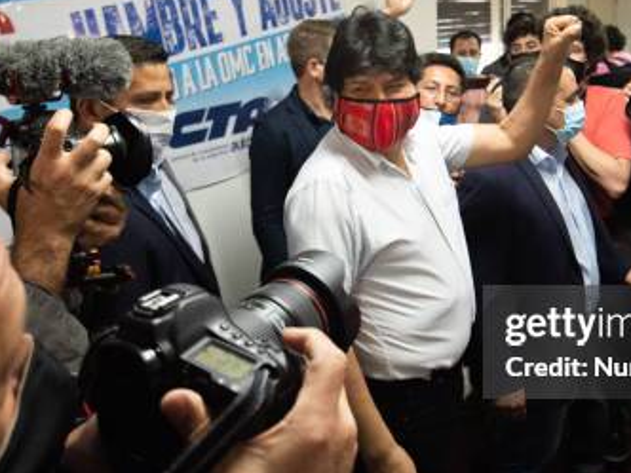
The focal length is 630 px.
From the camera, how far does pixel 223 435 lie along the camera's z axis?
0.50 meters

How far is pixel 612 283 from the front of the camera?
6.77ft

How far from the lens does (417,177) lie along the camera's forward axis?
1514mm

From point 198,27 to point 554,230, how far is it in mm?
1674

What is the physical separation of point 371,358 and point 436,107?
153 centimetres

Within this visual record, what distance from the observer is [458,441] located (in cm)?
276

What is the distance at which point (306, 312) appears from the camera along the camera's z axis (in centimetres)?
74

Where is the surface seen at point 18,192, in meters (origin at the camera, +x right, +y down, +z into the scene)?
(-0.40, -0.06, 0.91)

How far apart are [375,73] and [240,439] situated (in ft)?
3.44

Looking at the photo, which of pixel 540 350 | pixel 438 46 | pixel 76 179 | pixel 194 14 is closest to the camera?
pixel 76 179

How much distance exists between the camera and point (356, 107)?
1414 mm

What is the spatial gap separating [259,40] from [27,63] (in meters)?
1.92

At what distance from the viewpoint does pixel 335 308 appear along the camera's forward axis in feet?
2.56

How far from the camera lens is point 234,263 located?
118 inches

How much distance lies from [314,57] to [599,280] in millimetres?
1335

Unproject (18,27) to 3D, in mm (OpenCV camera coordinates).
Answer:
(-936, -666, 2095)

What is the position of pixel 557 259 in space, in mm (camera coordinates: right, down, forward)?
(717, 68, 1815)

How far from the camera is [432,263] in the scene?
1422mm

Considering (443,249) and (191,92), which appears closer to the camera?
(443,249)

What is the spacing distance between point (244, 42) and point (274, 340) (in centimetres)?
240

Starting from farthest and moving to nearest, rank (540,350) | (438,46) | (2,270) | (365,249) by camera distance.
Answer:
1. (438,46)
2. (540,350)
3. (365,249)
4. (2,270)

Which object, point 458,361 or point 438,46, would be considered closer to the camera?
point 458,361
